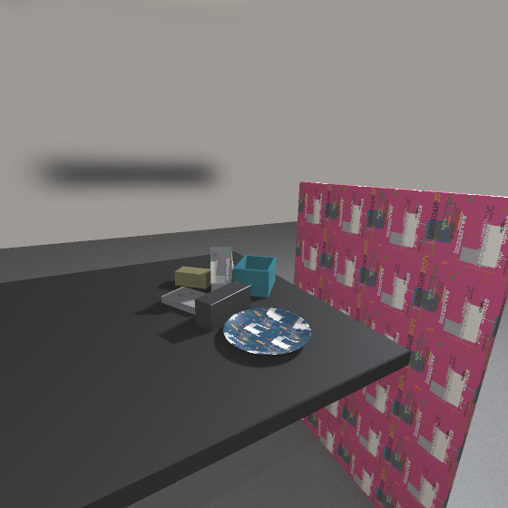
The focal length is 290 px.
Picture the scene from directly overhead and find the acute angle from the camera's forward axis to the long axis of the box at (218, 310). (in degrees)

36°

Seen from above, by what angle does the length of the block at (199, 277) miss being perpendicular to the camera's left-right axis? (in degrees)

76°

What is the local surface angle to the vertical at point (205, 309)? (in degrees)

0°

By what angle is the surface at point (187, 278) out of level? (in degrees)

90°

